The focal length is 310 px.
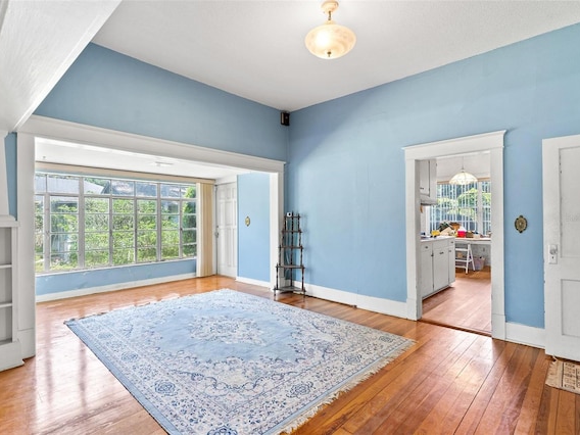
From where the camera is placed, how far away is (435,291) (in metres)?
5.30

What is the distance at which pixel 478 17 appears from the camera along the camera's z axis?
9.73 ft

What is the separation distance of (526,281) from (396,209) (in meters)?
1.57

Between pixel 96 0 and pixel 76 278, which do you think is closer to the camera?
pixel 96 0

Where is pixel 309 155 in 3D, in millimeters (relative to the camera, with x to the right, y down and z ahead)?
(328, -1052, 5330)

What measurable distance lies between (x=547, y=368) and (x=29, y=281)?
484 centimetres

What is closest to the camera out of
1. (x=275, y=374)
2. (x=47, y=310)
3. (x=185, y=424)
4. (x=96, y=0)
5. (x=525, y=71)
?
(x=96, y=0)

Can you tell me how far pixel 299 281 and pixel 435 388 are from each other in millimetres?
3214

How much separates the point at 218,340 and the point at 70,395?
4.41 feet

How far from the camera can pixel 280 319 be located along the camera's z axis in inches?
157

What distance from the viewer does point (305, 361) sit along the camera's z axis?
9.25 feet

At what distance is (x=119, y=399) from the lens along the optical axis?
223 cm

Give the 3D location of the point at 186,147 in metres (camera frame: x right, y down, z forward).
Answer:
(-1.40, -0.94, 4.13)

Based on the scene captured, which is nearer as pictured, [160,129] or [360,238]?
[160,129]

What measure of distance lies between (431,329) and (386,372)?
1.34 metres

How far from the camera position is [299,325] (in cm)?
376

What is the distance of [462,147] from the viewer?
12.3 feet

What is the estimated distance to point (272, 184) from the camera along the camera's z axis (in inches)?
222

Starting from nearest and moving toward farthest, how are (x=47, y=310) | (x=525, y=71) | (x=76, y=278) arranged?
(x=525, y=71) < (x=47, y=310) < (x=76, y=278)

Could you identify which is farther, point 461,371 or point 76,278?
point 76,278

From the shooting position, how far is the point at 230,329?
3.61 metres

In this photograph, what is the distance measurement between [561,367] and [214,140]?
4.55 m

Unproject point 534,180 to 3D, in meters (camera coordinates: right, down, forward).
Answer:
(2.48, -0.38, 3.30)
